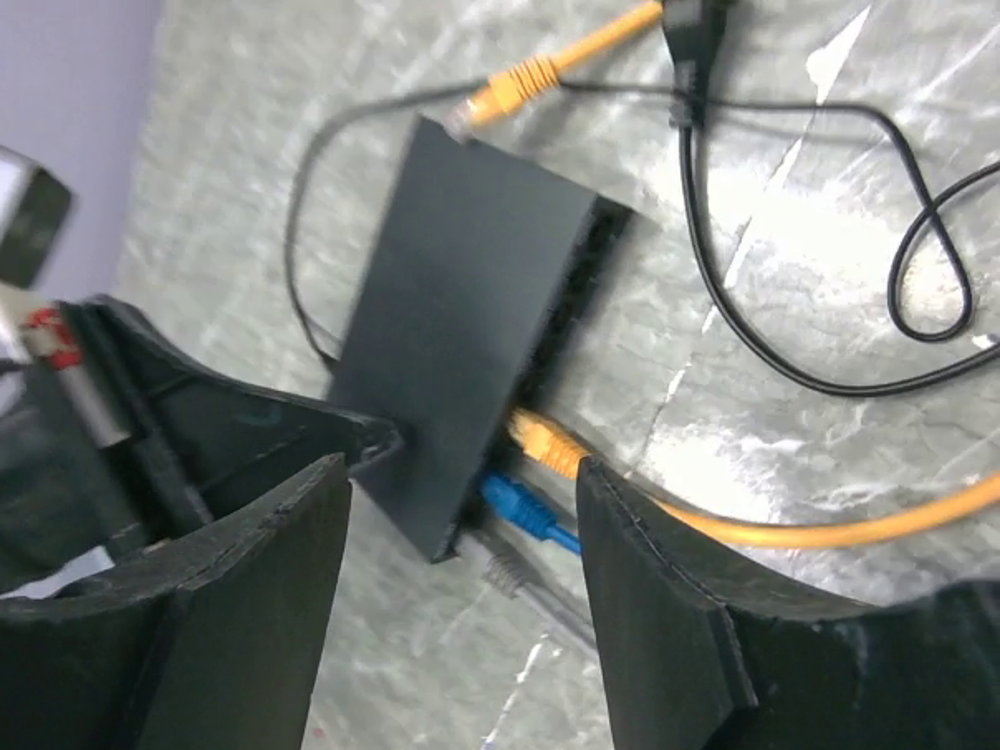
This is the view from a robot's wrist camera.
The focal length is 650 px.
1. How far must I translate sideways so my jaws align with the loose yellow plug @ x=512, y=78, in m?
0.015 m right
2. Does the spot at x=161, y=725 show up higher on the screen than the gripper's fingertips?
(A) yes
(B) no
B
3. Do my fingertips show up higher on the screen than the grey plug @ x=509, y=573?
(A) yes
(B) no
A
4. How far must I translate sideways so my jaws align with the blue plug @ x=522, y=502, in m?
0.020 m right
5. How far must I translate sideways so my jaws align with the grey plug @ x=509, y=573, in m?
0.015 m right
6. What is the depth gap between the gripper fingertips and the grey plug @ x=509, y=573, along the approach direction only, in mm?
28 mm
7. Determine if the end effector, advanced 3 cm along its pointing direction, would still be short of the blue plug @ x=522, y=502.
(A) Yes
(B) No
A
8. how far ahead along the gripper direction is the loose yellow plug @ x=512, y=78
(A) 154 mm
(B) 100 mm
A
